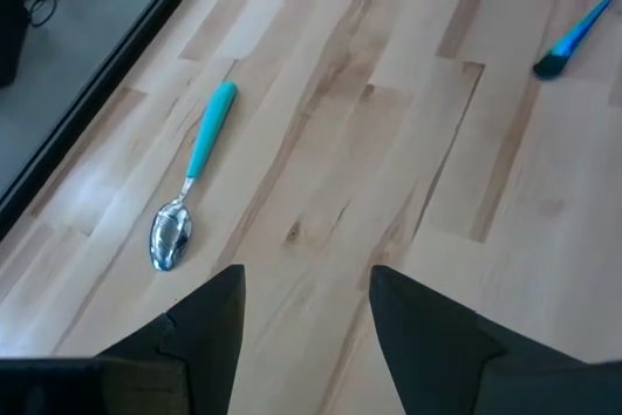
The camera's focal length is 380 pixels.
TCP to the handle at column 219, row 103, side/vertical/depth components, in centimeters? Round it.
6 cm left, 3 cm up and 28 cm forward in the gripper frame.
The spoon at column 170, row 229, left of the hand or right of it?
Left, no doubt.
What is the projected distance from the fingertips to the spoon at column 170, row 229 along the approach direction, in centimeters? Round it.
20 cm more.
